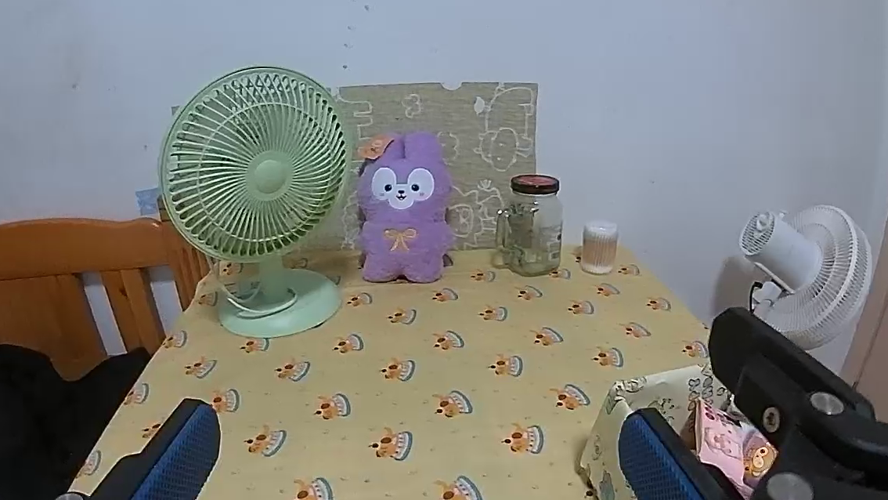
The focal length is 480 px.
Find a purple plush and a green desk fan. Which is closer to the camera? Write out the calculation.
Purple plush: pixel (404, 186), depth: about 69.4 cm
Green desk fan: pixel (256, 154), depth: about 46.7 cm
Compare the depths: 46.7 < 69.4
Answer: green desk fan
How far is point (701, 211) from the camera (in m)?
0.827
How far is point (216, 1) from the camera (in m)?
0.631
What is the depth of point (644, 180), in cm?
79.8
